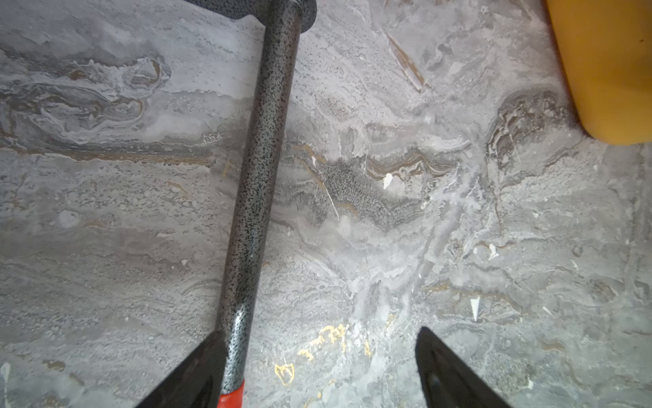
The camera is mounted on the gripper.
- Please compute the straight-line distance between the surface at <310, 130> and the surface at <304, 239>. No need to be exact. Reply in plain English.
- I get 76 mm.
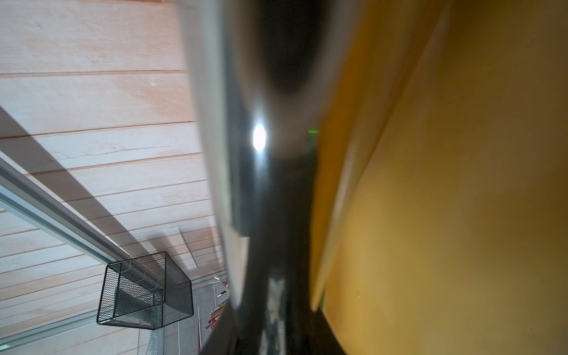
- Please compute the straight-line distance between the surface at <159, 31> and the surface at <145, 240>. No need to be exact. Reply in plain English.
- I get 493 mm.
